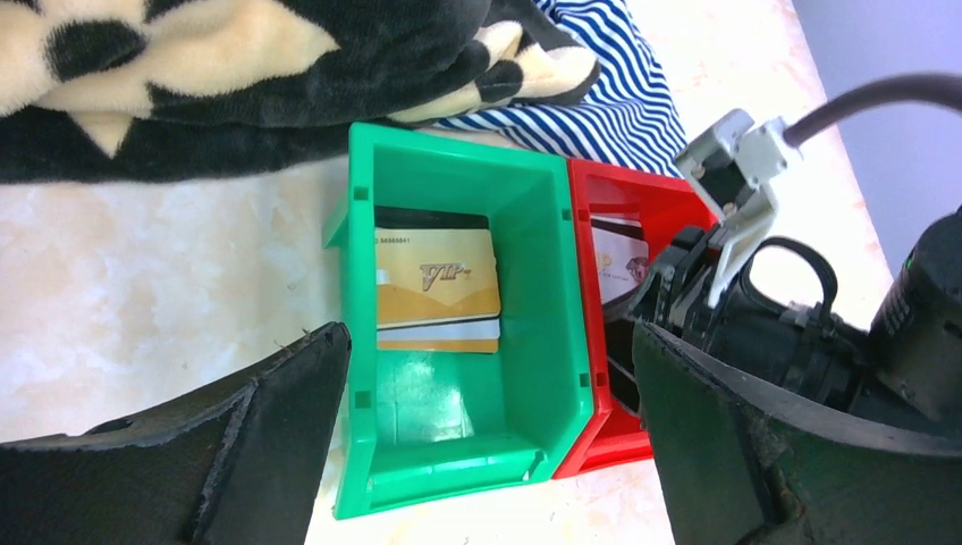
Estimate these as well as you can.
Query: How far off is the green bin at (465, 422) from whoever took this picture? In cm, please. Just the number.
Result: 29.7
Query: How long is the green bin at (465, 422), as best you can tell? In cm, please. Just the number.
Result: 18.1
